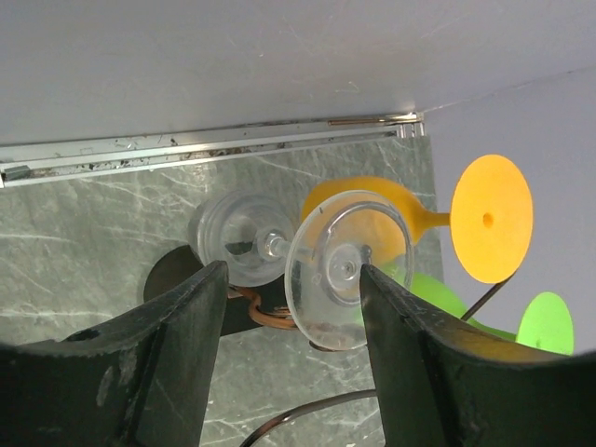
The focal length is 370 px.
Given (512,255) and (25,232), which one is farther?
(25,232)

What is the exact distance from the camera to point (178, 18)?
0.15 meters

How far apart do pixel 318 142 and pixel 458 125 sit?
26.6cm

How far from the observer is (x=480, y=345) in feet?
0.24

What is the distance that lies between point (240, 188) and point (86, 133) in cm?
18.9

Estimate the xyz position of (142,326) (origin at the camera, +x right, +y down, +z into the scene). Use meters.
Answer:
(-0.034, 0.022, 0.081)

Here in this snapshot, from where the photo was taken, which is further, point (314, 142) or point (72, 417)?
point (314, 142)

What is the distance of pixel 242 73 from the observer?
0.24 meters

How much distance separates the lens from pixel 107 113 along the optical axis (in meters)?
0.30

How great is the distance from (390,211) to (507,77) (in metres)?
0.39

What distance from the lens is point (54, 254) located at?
38.0 cm

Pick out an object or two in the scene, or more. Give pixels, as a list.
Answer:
- orange glass (491,217)
- clear wine glass (326,270)
- green glass (545,321)

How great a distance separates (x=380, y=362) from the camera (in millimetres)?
113

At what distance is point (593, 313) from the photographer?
0.51m

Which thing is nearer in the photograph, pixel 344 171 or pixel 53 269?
pixel 53 269

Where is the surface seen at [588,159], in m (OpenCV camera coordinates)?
(0.389, -0.089, 0.481)

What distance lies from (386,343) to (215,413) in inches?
17.85

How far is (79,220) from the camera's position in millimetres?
391
